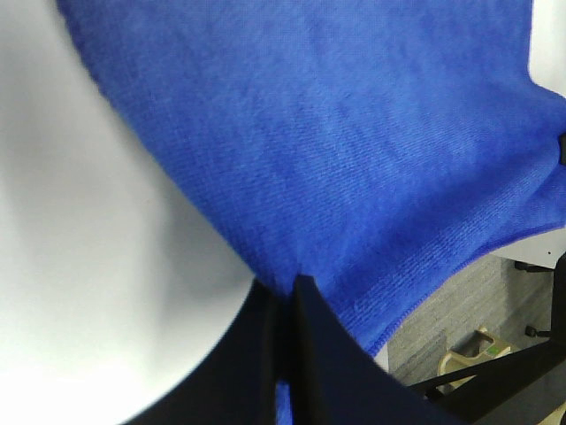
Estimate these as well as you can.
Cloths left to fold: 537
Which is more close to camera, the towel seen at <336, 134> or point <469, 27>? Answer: The towel seen at <336, 134>
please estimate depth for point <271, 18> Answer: 0.165 metres
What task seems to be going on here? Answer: A piece of cloth seems to be being handled, perhaps to fold or spread it.
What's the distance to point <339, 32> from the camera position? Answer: 0.188 metres
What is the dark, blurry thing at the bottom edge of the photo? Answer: It looks like part of the gripper that the camera is mounted on.
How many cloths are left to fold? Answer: 537 cloths
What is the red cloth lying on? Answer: The cloth is blue, not red, and it lies on a white surface.
